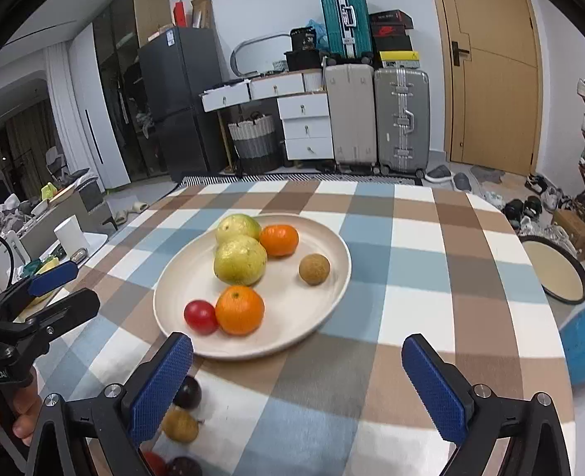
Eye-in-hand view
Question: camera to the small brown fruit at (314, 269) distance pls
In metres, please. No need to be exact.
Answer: 0.23 metres

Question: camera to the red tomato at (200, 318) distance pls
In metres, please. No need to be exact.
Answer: 0.20 metres

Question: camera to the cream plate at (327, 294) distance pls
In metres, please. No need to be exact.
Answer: 0.23 metres

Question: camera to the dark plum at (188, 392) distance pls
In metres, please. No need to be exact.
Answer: 0.15 metres

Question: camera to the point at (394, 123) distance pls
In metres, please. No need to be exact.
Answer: 1.66 metres

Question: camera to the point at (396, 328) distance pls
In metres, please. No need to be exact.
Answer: 0.19 metres

